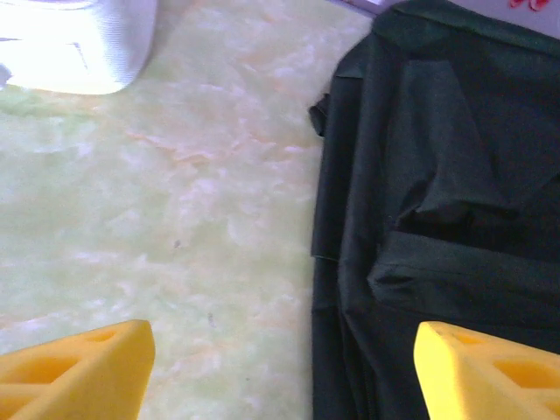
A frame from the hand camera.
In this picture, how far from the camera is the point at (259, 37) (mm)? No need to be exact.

roughly 334 mm

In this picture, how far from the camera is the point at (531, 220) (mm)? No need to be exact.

roughly 242 mm

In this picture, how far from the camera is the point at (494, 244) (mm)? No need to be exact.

roughly 243 mm

